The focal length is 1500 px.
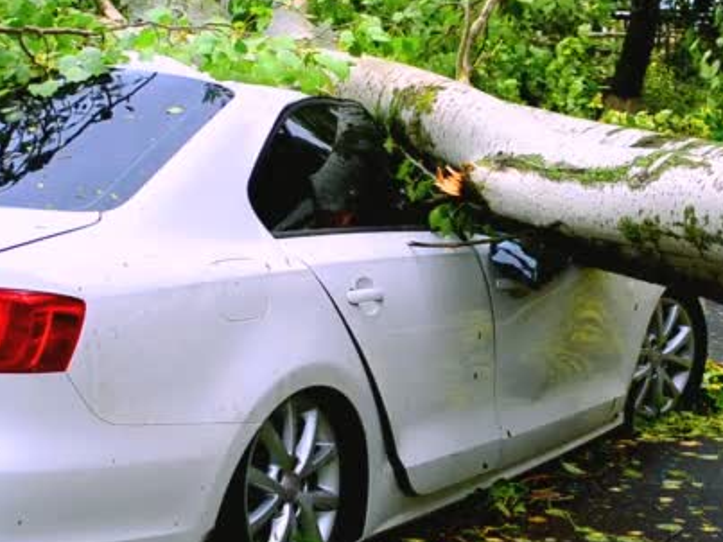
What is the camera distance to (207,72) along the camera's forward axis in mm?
4814

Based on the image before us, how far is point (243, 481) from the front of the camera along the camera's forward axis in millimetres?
3911

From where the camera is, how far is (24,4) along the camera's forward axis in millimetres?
4865

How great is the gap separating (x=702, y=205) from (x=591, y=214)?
491 mm

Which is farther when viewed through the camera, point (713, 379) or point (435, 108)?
point (713, 379)

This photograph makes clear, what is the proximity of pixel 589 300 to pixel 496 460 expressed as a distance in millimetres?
894

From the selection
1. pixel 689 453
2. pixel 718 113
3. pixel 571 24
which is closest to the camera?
pixel 689 453

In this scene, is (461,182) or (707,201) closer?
(707,201)

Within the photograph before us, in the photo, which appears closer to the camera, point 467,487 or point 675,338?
point 467,487

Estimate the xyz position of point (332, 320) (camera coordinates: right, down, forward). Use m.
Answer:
(-0.08, 0.14, 4.25)

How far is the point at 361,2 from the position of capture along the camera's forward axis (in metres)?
6.69

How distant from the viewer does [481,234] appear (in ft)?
17.2

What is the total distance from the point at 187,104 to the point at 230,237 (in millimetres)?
526

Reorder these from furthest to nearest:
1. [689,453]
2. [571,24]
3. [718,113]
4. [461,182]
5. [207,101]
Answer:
[718,113], [571,24], [689,453], [461,182], [207,101]

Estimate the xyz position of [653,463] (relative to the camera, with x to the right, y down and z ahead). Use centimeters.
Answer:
(126, 83, 648)

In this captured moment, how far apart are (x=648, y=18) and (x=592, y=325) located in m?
19.2

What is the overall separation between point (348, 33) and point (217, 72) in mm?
1050

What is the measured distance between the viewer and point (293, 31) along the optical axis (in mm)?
6502

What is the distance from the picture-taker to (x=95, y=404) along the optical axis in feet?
11.3

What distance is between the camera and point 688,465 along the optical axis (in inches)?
255

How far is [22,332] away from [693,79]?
24002 millimetres

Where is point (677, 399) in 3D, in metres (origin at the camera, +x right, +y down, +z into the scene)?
(1.51, 0.61, 7.19)

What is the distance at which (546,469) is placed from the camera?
623 cm
